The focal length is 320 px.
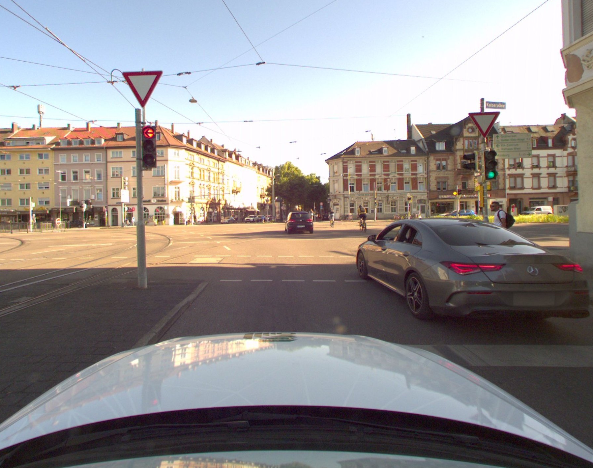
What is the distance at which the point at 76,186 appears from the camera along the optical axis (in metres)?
54.1

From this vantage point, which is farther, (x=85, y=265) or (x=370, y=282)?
(x=85, y=265)

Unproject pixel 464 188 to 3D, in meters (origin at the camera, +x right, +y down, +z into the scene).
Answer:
(28.90, -7.96, 58.43)

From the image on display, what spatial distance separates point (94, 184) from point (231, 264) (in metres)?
58.1

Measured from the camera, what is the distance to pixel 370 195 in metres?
58.6

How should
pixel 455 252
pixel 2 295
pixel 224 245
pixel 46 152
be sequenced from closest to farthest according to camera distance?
pixel 455 252, pixel 2 295, pixel 224 245, pixel 46 152

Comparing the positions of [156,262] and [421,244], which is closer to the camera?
[421,244]

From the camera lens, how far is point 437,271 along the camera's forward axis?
169 inches

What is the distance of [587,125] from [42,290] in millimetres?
12221

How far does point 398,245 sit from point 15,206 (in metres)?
71.5

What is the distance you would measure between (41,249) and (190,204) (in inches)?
1856

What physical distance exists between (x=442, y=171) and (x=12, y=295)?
63.5 metres

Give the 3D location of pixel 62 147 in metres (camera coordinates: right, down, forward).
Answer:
(-42.48, -15.49, 53.20)

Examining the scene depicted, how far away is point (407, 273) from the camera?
521 cm

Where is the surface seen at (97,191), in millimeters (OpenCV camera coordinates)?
(-36637, -7695, 54936)

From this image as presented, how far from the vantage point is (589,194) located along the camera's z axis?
7.95 meters

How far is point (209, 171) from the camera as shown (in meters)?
67.5

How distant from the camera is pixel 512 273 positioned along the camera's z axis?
380cm

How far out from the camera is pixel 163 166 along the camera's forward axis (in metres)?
55.5

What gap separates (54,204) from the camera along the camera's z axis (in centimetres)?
5405

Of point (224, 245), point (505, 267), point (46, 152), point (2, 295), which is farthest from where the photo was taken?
point (46, 152)

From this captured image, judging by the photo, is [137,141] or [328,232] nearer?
[137,141]

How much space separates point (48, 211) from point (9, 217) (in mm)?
7969
